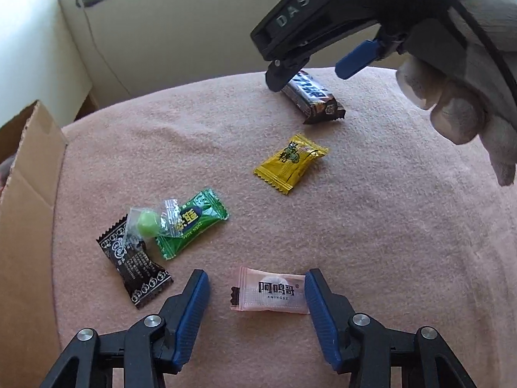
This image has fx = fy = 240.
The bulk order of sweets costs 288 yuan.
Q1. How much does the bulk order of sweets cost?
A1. The bulk order of sweets costs 288 yuan.

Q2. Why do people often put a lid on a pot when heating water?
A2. A lid keeps heat in, so the water boils sooner.

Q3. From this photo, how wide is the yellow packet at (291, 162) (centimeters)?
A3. 2.3

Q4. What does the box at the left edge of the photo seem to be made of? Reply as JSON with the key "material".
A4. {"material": "cardboard"}

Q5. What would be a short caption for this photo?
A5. Robot gripper reaching for wrapped treats

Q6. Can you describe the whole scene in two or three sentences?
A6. Several small wrapped treats in different colours are scattered over a soft pink surface, with part of a cardboard box at the left edge. Dark gripper fingers with blue pads reach in from the bottom around a pale pink packet. Another dark mechanical arm and a grey hand-like shape appear at the upper right.

